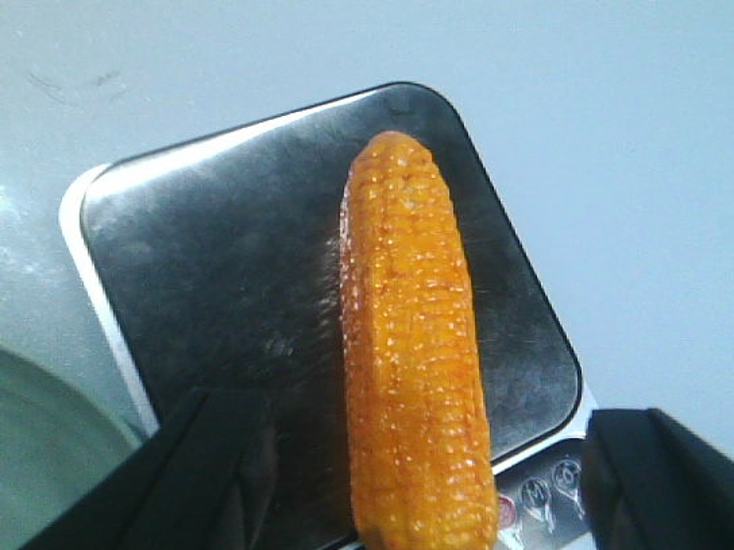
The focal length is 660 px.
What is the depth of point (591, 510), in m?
0.104
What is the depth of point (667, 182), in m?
0.314
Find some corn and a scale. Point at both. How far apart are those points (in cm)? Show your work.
Corn: at (424, 498), depth ≈ 17.4 cm
Scale: at (203, 241), depth ≈ 21.4 cm
Offset across the image ≈ 10.1 cm
Depth offset = 21.4 - 17.4 = 4.0 cm
Straight-line distance = √(offset across the image² + depth offset²) = √(10.1² + 4.0²) = 10.9 cm
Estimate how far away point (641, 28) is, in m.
0.333
